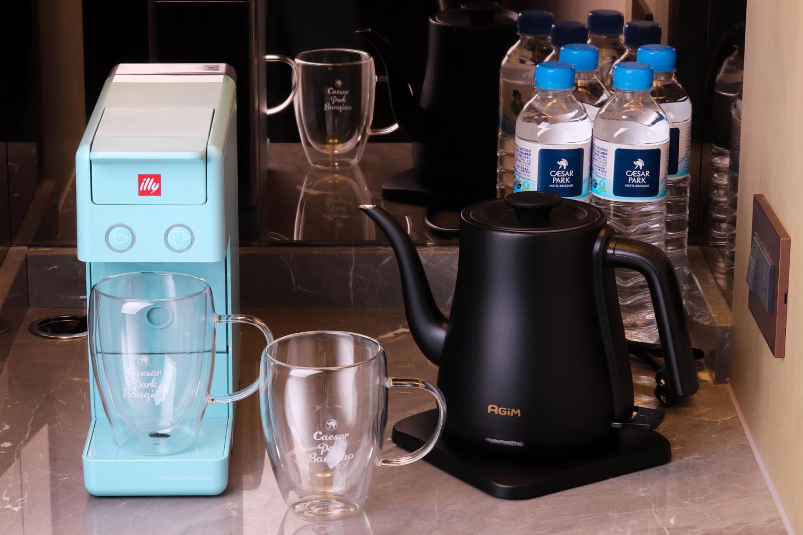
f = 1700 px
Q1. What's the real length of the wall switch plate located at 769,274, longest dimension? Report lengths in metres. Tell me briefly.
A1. Best guess, 0.12 meters.

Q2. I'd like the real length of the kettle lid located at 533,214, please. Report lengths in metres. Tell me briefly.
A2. 0.10 meters or so.

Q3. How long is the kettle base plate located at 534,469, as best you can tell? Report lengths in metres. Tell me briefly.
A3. Somewhere around 0.21 meters.

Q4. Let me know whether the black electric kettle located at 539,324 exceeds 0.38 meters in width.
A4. No.

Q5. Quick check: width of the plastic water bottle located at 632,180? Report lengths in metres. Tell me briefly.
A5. 0.06 meters

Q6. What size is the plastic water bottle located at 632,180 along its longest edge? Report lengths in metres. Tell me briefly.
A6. I'd guess 0.23 meters.

